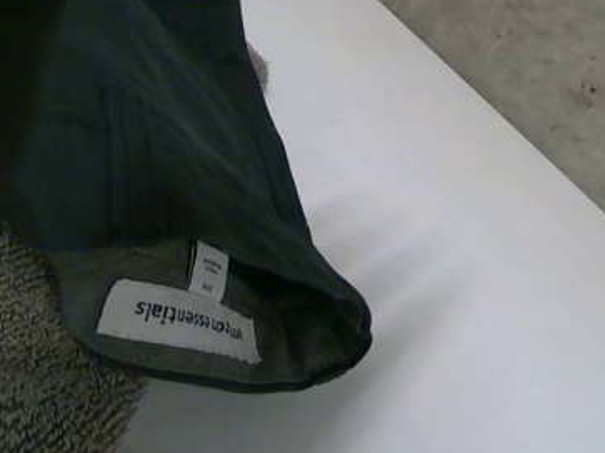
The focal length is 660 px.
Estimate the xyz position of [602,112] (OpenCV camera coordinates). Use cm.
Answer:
(28.1, -10.6, 58.5)

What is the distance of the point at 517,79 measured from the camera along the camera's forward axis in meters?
0.623

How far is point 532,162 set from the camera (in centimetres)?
59.9

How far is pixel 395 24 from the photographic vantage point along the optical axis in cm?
66.7

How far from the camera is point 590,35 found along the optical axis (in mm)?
571

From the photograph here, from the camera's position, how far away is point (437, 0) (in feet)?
2.128

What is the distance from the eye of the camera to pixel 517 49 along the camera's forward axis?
0.615 metres

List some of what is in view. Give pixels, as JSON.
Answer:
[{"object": "white label", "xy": [179, 320]}]

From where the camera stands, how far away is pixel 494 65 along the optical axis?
2.080ft

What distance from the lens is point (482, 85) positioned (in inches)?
25.46
